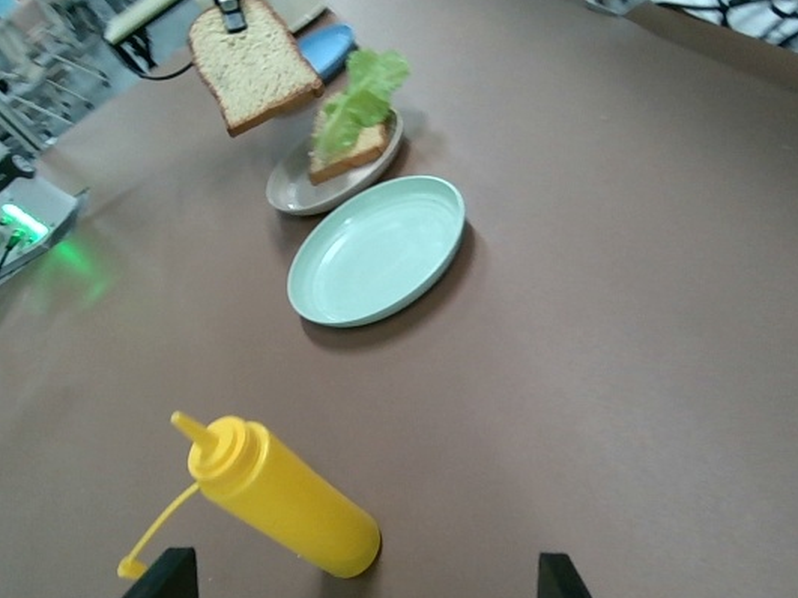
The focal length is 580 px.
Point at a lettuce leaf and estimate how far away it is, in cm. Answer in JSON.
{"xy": [374, 72], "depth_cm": 71.9}
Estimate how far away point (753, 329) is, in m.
0.372
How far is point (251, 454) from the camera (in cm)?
30.3
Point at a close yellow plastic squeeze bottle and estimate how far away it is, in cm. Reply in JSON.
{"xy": [238, 463], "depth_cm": 29.6}
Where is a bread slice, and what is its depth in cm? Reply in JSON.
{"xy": [259, 75], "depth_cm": 76.1}
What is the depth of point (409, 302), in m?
0.521
